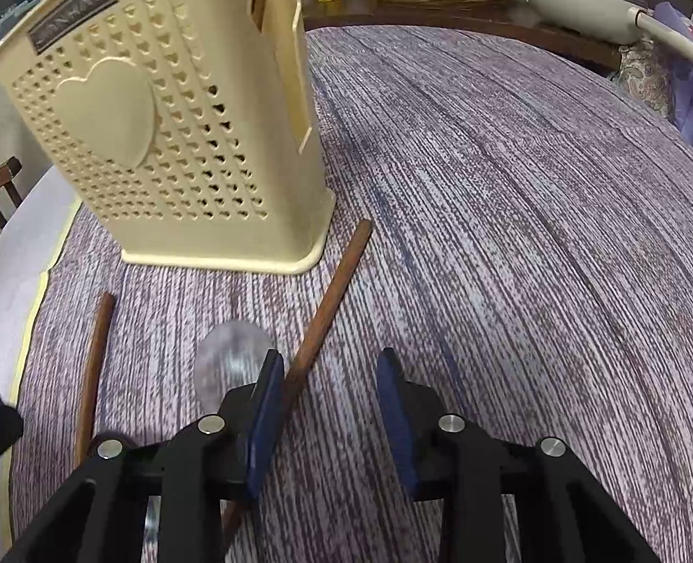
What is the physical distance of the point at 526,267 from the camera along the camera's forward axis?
151mm

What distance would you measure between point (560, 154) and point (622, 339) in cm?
14.4

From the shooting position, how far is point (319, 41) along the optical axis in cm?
41.7

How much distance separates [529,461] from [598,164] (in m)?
0.227

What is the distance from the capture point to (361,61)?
0.330 metres

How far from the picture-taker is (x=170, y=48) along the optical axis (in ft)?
0.249

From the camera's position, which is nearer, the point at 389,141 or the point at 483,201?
the point at 483,201

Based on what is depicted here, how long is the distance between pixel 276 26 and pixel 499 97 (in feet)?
0.787

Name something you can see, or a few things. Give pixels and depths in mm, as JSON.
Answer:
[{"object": "cream holder", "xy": [170, 142], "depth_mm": 110}, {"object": "chopstick", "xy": [328, 301], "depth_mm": 148}, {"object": "bench", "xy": [525, 199], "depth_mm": 178}]

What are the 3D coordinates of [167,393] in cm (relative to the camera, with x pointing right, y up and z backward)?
(-7.9, -5.0, -13.4)

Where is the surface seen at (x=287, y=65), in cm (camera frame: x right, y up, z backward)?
(-2.3, 8.7, -11.9)

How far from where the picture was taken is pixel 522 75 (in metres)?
0.288

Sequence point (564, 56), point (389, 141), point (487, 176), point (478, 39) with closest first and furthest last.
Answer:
point (487, 176)
point (389, 141)
point (478, 39)
point (564, 56)

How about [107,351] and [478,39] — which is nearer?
[107,351]

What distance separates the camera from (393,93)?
0.267 m

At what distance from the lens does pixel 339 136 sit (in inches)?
9.31

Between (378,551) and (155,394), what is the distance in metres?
0.113

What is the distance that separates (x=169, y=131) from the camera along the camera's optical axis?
0.347 feet
